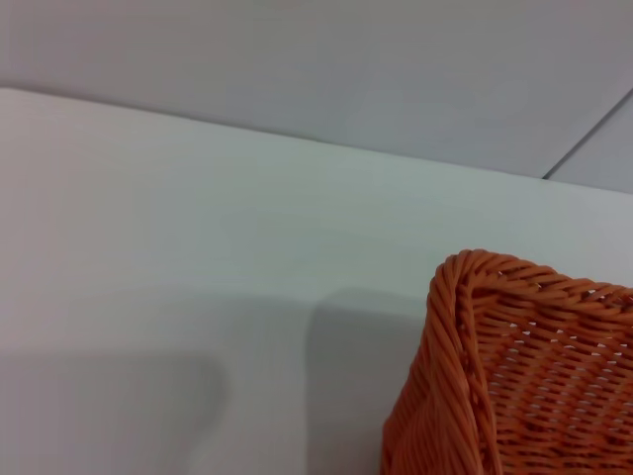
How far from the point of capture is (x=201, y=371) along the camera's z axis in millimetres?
256

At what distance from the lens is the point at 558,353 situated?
26.9 centimetres

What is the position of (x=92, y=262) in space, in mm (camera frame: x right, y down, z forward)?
(-96, 10, 269)

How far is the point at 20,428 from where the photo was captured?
220 mm

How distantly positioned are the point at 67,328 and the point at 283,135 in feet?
0.574

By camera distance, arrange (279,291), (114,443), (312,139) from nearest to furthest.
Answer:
(114,443), (279,291), (312,139)

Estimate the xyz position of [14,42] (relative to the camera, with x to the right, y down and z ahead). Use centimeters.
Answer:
(-14.1, -9.4, 28.9)

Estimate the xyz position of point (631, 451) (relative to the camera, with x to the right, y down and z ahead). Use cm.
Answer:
(15.8, 10.4, 29.8)

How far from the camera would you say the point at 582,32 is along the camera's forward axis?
32.6 cm

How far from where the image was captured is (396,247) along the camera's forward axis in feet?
1.116

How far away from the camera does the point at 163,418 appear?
0.239 metres

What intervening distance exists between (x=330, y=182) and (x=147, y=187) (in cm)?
10.6

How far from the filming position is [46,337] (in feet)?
0.794

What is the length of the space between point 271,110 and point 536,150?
18.4 centimetres

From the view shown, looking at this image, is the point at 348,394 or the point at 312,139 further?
the point at 312,139

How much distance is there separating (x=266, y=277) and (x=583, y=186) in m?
0.273

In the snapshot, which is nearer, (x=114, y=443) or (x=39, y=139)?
(x=114, y=443)

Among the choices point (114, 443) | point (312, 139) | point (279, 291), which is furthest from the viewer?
point (312, 139)

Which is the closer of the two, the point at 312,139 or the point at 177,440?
the point at 177,440

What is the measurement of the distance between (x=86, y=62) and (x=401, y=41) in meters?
0.160

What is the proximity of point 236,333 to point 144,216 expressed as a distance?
7.4 cm

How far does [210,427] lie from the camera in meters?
0.244

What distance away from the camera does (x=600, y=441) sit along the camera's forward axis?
0.962ft
